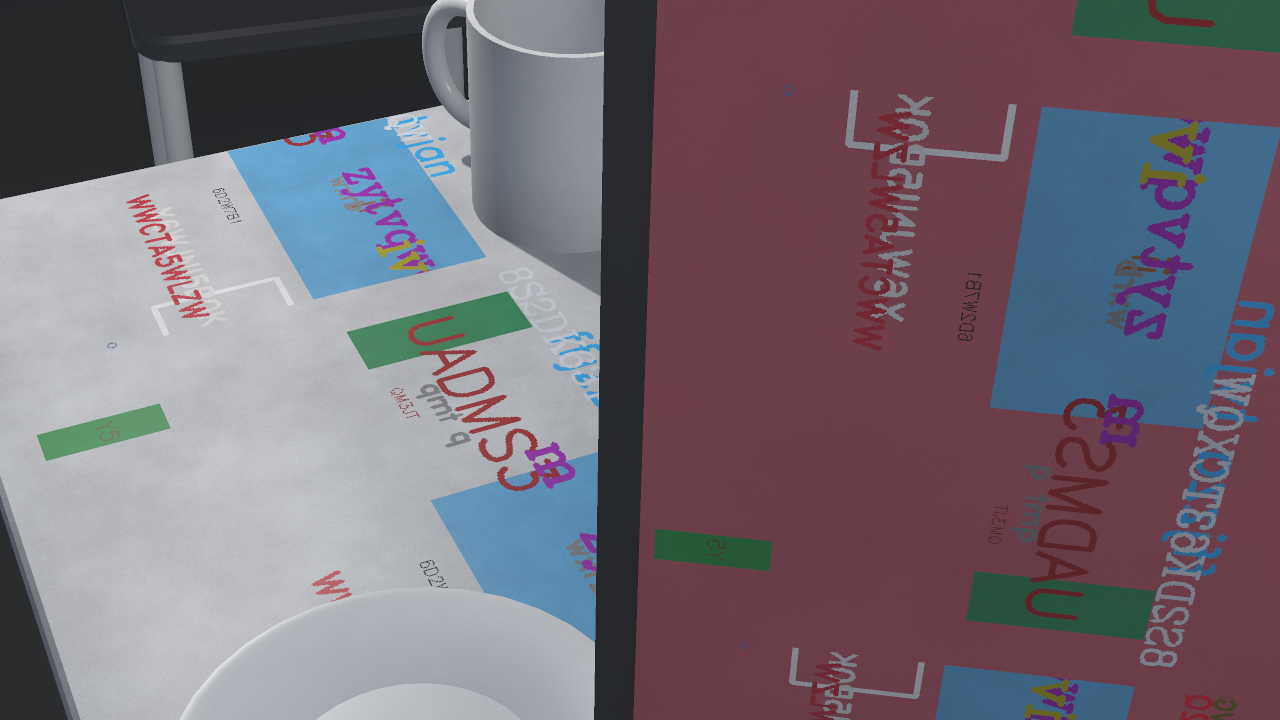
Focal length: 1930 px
What's the distance to the mug at x=529, y=115 from the camera position in meters? about 0.78 meters
Pixel x=999, y=174 further away than pixel x=514, y=27? nope
Give me the depth of pixel x=781, y=65. Use meters. about 0.33 meters
Quick one: depth of pixel x=461, y=80 in meters? about 2.53 meters
What's the distance to pixel x=1222, y=274 from the camera position in meters? about 0.34 meters
how far away is pixel x=825, y=584 from the camera in this shot
Use meters. about 0.40 meters
